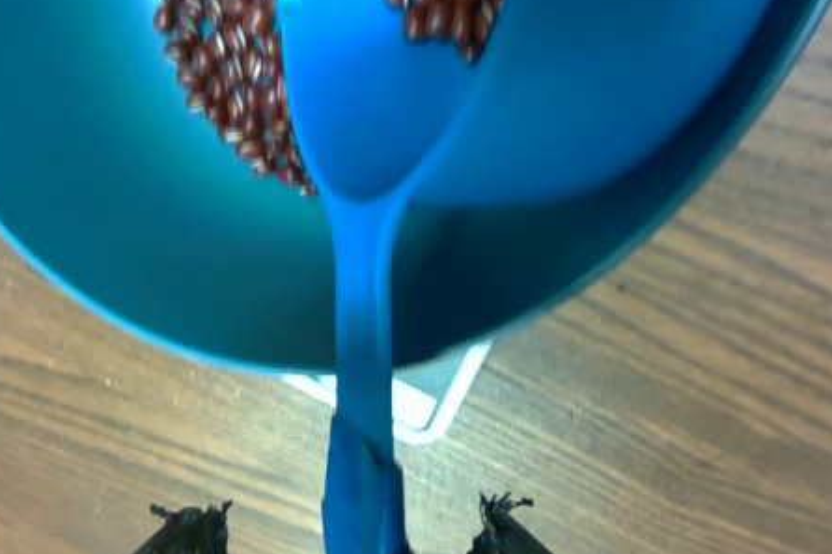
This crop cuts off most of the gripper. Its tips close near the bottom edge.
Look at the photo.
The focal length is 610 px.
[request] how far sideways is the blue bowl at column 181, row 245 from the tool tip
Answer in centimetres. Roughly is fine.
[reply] Something like 4 centimetres to the left.
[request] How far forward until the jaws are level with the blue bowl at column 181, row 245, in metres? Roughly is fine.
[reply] That'd be 0.07 metres.
